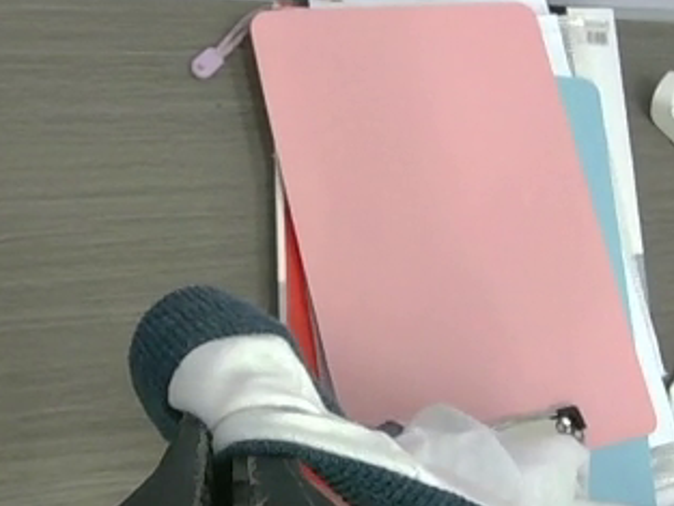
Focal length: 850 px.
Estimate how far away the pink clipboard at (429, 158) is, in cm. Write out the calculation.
Actual span ~ 27.8 cm
Opposite edges: (389, 7), (499, 419)
Apparent span = sqrt((499 - 389)**2 + (419 - 7)**2) = 426 px
Distance = focal length * actual span / apparent span = 850 * 27.8 / 426 = 55.5 cm
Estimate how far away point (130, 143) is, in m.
0.516
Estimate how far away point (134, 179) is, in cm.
51.2
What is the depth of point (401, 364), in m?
0.508
